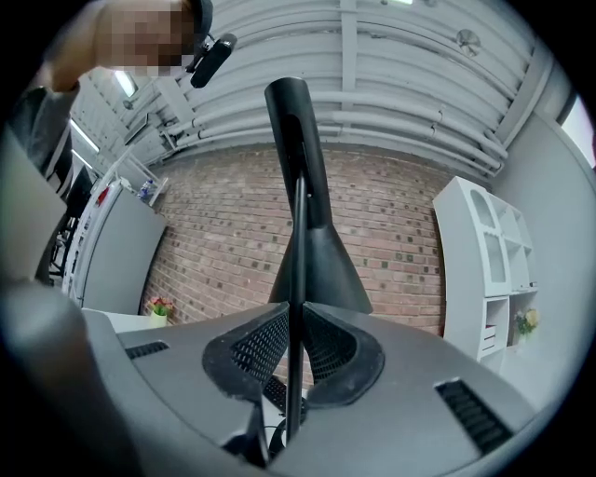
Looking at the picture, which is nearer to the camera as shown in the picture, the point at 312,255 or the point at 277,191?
the point at 312,255

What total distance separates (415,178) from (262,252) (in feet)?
4.259

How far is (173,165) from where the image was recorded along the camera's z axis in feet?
5.122

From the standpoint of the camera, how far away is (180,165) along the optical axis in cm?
149.2

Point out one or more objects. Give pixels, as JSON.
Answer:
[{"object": "thin black stem", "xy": [295, 373]}]

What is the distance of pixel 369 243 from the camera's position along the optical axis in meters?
0.756

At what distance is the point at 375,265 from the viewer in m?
0.706

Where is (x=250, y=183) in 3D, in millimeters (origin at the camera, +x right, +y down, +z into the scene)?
(-388, -420, 1064)

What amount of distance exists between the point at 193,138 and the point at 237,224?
1392 mm

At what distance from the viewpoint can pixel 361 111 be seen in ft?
2.940

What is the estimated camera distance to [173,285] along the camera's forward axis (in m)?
0.809

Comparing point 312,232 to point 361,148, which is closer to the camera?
point 312,232

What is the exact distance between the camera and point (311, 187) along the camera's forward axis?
132 millimetres

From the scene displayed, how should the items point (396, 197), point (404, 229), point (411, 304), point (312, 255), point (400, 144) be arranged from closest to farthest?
point (312, 255)
point (411, 304)
point (404, 229)
point (396, 197)
point (400, 144)

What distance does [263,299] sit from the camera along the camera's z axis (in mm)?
711

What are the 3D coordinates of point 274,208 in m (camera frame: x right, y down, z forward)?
(-0.162, -0.188, 0.933)

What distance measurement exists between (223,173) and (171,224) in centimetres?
68.5

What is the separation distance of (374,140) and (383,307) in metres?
1.366
